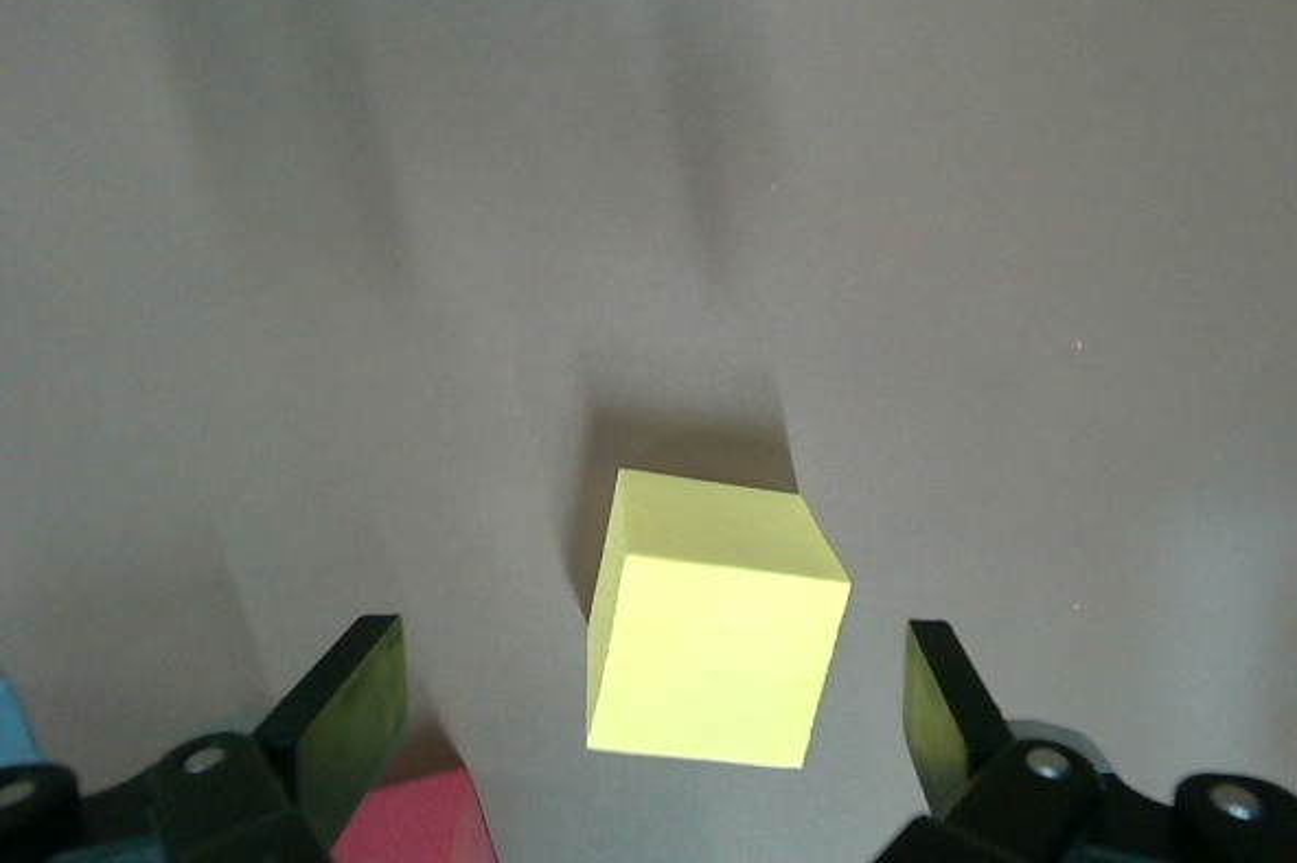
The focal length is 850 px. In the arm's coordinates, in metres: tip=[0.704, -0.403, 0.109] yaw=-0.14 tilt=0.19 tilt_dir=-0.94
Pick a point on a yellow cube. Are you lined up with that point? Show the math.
Yellow cube: at (724, 588)
Going straight down, the gripper lands at: (634, 518)
Error right in the image ≈ 0.021 m
Error up in the image ≈ -0.015 m
Image right, in the arm's axes = (cos(yaw), sin(yaw)) = (cos(-0.14), sin(-0.14)) = (0.990, -0.140)
Image up, in the arm's axes = (-sin(yaw), cos(yaw)) = (0.140, 0.990)
Move = error right · image right + error up · image up = 0.021 · (0.990, -0.140) + (-0.015) · (0.140, 0.990) = (0.019, -0.018) m
Goal = tip + move = (0.704, -0.403) + (0.019, -0.018) = (0.723, -0.421) m
Length of the move = √(0.019² + (-0.018)²) = 0.026 m
Lined up (within 0.02 m)? 0.026 ≥ 0.02, so no
